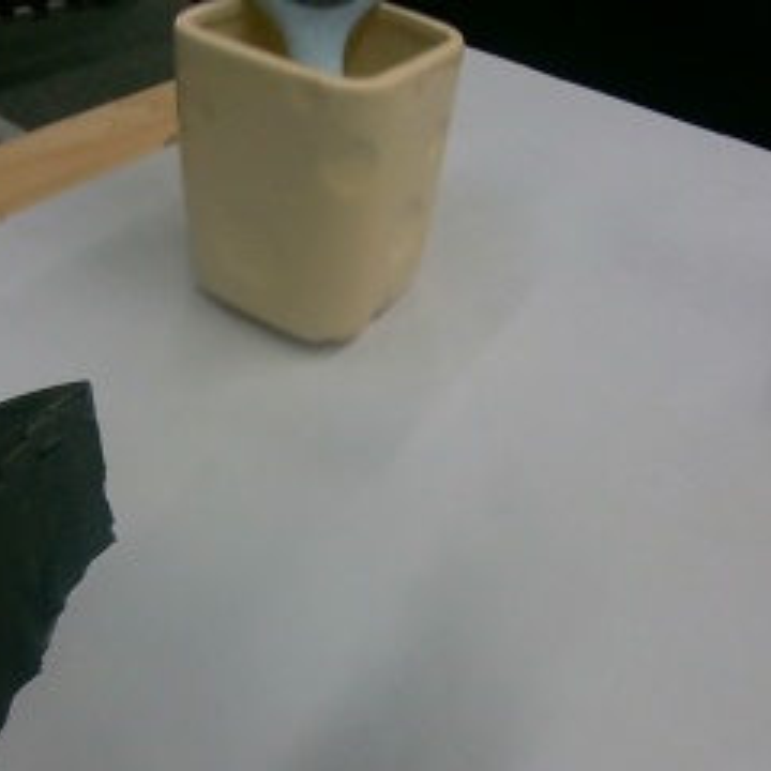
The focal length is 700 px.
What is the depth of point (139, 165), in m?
0.37
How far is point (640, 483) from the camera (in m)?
0.26
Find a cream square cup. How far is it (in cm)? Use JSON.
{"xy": [316, 152], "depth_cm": 22.3}
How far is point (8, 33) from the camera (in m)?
1.92
